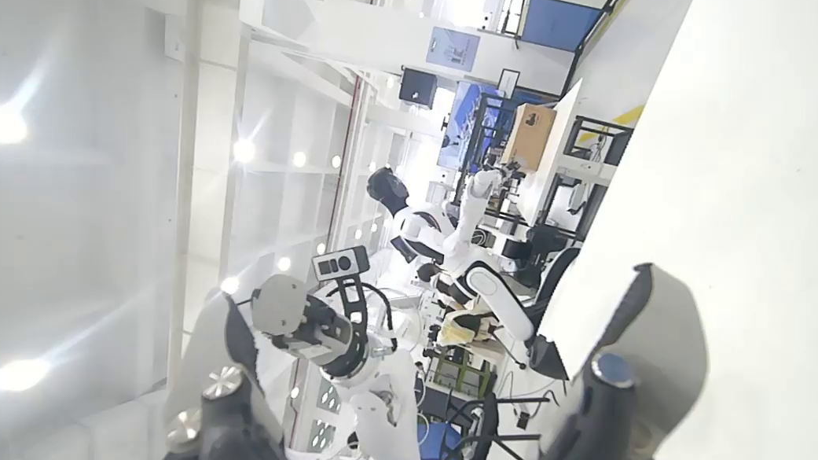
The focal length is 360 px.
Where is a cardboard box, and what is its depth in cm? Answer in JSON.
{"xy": [533, 121], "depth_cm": 164.4}
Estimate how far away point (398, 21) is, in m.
4.729
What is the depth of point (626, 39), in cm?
275.7
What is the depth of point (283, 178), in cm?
518.7
